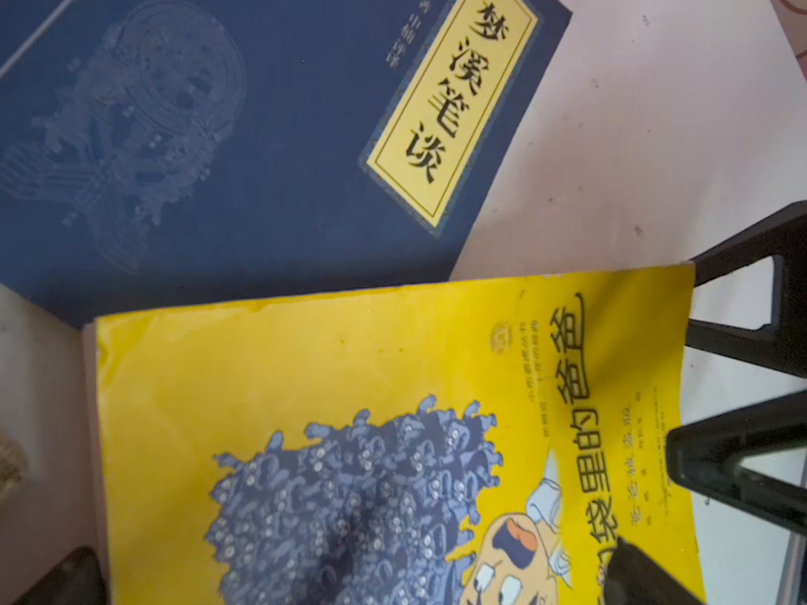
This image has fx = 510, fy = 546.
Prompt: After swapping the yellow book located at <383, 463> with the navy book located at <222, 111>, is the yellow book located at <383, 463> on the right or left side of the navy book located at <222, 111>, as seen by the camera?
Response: Left.

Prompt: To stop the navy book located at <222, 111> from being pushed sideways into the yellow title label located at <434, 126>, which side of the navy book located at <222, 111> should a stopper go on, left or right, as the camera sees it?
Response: Right.

